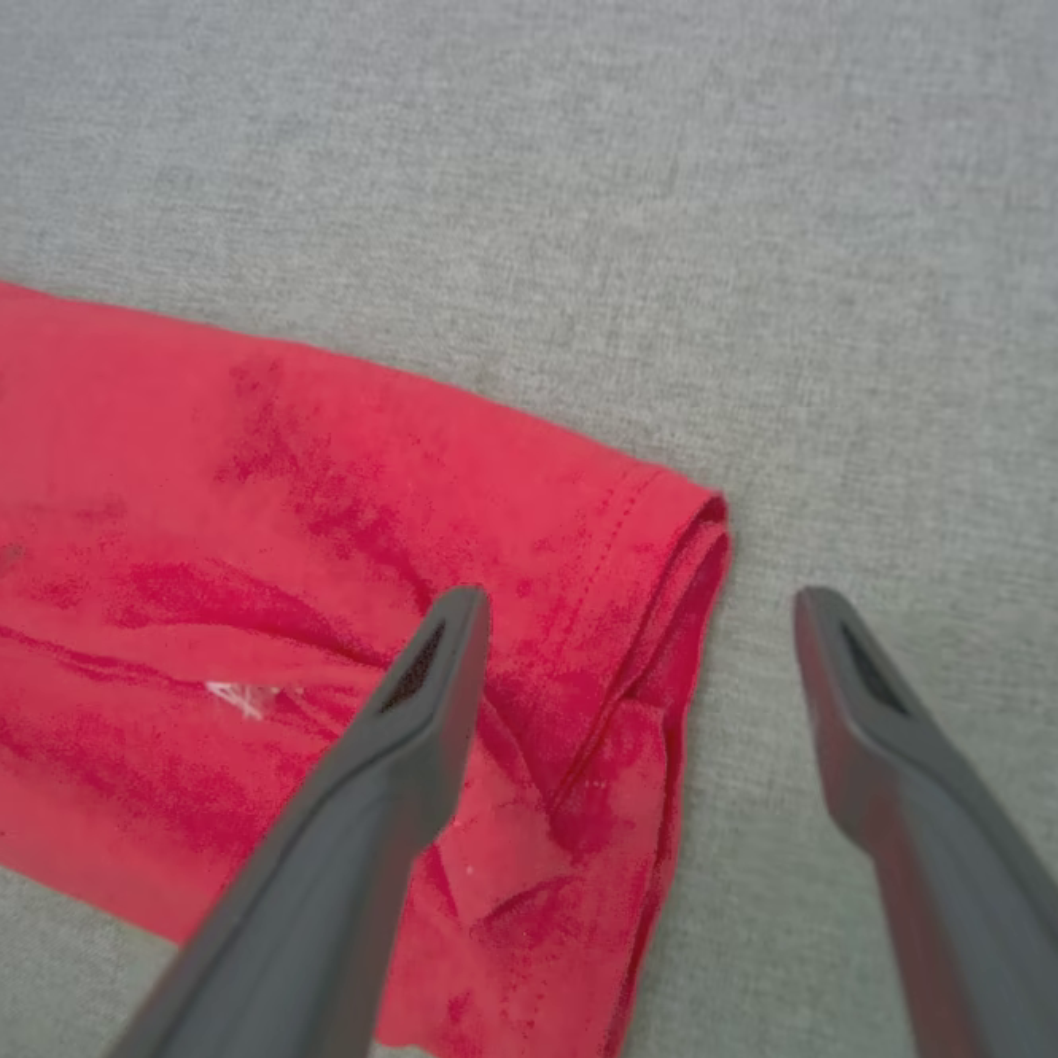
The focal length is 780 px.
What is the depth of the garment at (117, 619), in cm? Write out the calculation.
Physical span: about 13.3 cm
Opposite edges: (42, 882), (201, 327)
Span in pixels = sqrt((201 - 42)^2 + (882 - 327)^2) = 577 px
Depth = focal length * physical span / span in pixels = 780 * 13.3 / 577 = 18.0 cm
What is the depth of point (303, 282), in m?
0.193
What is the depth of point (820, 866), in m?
0.152
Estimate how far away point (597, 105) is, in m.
0.192
